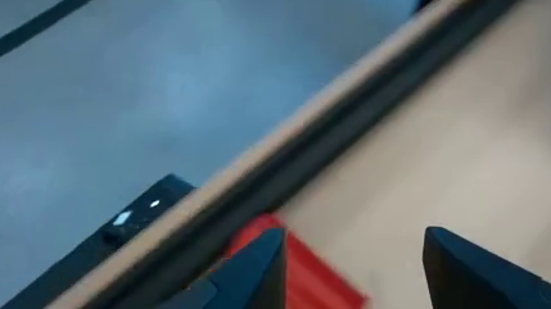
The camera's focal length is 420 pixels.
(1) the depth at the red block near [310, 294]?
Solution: 164 mm.
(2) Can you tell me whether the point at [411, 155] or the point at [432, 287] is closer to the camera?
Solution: The point at [432, 287].
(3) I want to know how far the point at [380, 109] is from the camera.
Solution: 217 mm.
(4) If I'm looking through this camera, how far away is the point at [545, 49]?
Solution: 237 mm.
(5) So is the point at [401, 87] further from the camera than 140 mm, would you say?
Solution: Yes.
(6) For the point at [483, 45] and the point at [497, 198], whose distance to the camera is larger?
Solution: The point at [483, 45].
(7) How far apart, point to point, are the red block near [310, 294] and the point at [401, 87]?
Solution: 120 mm.
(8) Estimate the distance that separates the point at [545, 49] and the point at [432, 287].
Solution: 211 mm.
